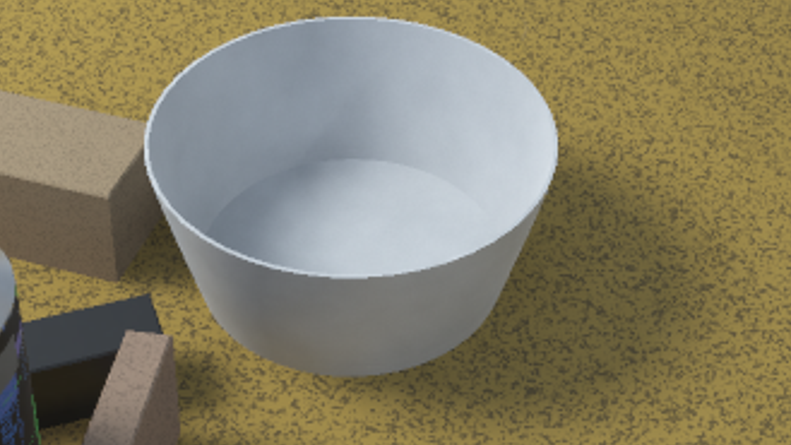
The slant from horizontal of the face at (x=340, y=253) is 0 degrees.
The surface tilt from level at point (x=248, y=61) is 77 degrees.
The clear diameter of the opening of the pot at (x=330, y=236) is 14.0 centimeters.
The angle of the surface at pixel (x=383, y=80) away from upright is 15 degrees.
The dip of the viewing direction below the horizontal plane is 42 degrees.
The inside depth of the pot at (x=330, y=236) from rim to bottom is 5.7 centimeters.
